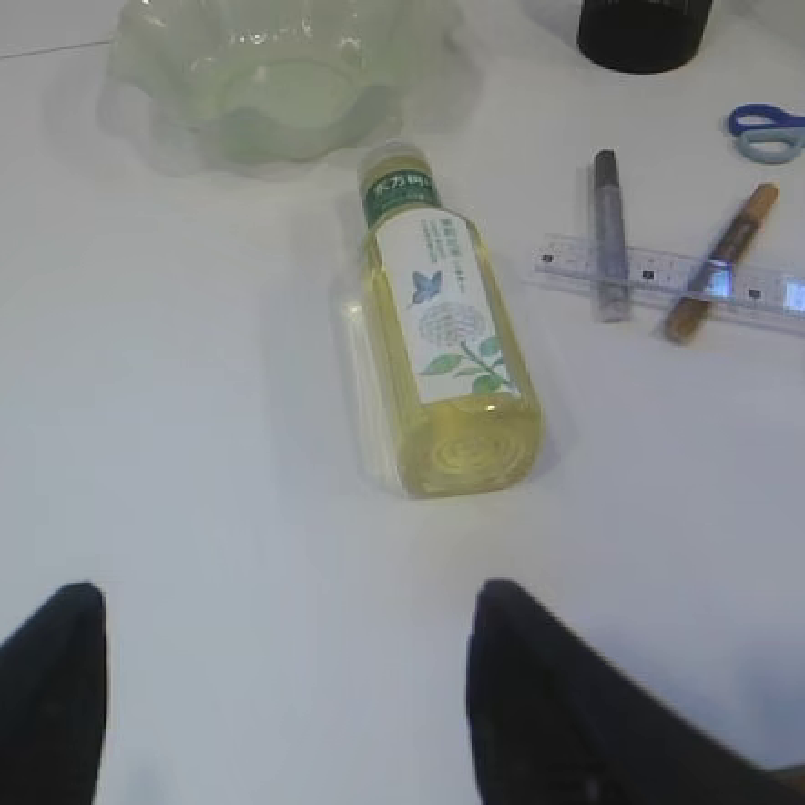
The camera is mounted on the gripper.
**how far forward along the gripper's axis is the bottle near 454,374 relative to the finger tips
Give it in centimetres.**
25.5 centimetres

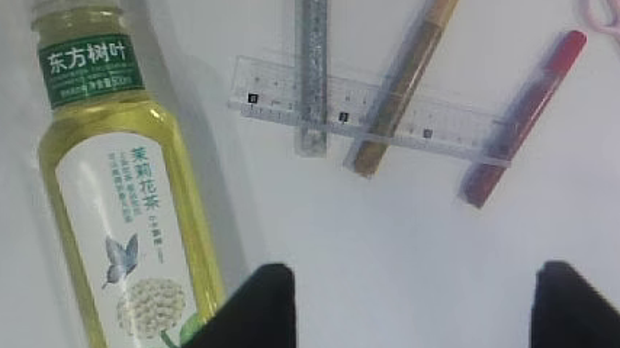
**how far forward along the gripper's axis is the silver glitter glue pen near 312,38 relative to the finger tips
Give it in centimetres.**
28.5 centimetres

